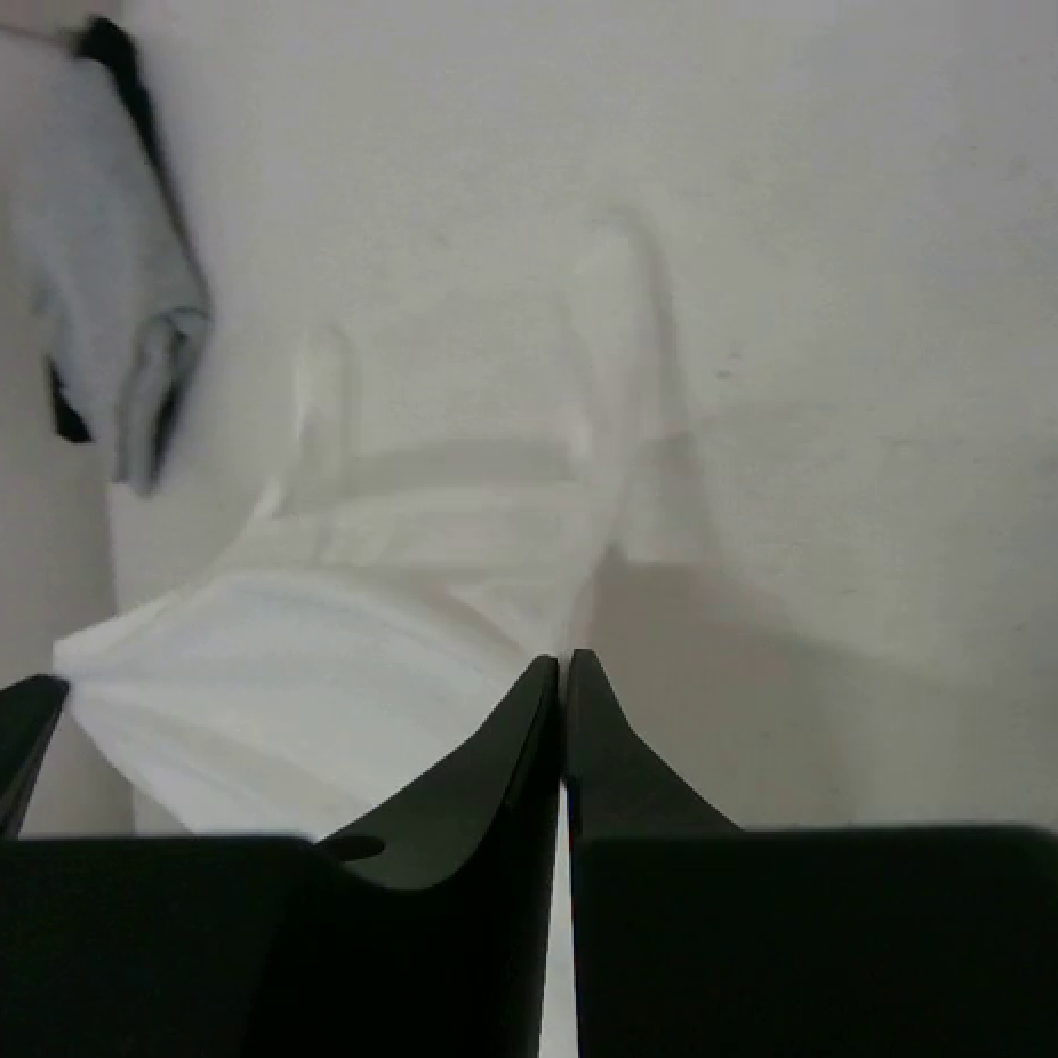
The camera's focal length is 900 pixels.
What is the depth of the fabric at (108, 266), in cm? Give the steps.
Real span ≈ 20.2 cm
Edge pixels: (57, 91), (163, 450)
Span in the image = sqrt((163 - 57)^2 + (450 - 91)^2) = 374 px
Distance from the camera = focal length * real span / span in the image = 900 * 20.2 / 374 = 48.6 cm
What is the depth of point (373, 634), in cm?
28.8
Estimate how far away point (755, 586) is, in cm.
21.3
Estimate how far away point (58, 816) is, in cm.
70.5
